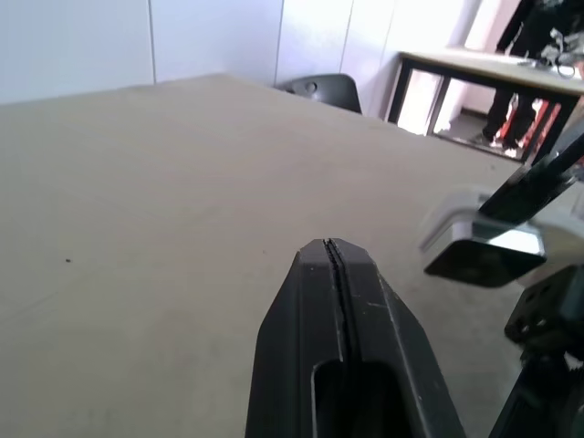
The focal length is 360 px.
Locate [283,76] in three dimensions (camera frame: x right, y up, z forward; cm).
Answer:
(-2.1, 37.3, 90.2)

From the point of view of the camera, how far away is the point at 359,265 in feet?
0.244

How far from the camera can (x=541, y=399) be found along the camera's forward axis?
4.94 inches

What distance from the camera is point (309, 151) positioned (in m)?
0.438

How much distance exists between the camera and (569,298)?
0.430 feet

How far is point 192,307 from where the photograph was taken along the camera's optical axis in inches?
8.06

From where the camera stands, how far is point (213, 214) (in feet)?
0.946

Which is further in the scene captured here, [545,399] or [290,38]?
[290,38]

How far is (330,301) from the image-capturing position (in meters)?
0.067

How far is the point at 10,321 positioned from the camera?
181mm

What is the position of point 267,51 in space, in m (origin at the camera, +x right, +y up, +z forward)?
(-0.056, 0.404, 0.834)

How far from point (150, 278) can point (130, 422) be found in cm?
8.9

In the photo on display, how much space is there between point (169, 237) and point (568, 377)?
23.2 cm

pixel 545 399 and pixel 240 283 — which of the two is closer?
pixel 545 399

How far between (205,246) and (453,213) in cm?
16.3

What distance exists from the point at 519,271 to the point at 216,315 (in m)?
0.152

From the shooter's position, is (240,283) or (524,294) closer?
(524,294)

